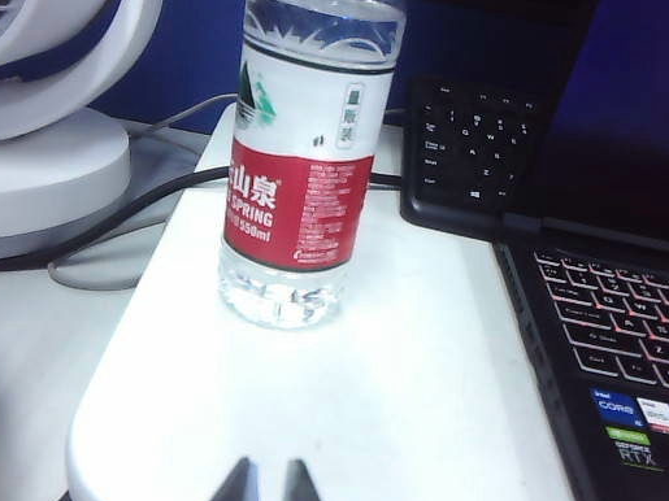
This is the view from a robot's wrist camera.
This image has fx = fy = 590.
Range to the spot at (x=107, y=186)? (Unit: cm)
38.2 centimeters from the camera.
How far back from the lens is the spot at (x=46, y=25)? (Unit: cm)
I'd estimate 31.3 centimeters.
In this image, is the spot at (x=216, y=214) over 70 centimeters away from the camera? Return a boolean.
false
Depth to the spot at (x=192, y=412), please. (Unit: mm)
I'd estimate 222 millimeters.
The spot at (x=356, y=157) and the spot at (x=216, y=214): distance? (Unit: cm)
The distance is about 14.7 centimeters.
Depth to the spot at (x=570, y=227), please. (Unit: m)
Around 0.378 meters.
